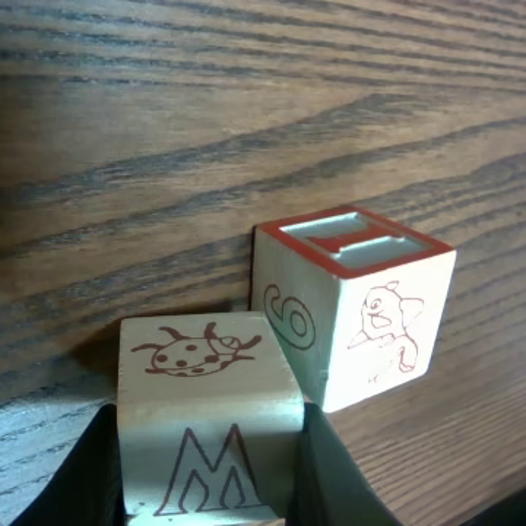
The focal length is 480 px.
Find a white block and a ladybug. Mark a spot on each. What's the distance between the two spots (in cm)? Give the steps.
White block: at (209, 396), depth: about 7.7 cm
Ladybug: at (190, 357), depth: about 8.7 cm
Difference in the image plane: about 0.6 cm
Depth difference = 8.7 - 7.7 = 1.0 cm
Straight-line distance = sqrt(difference in the image plane^2 + depth difference^2) = sqrt(0.6^2 + 1.0^2) = 1.2 cm
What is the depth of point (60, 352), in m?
0.10
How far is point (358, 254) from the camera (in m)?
0.09
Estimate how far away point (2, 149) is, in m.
0.08
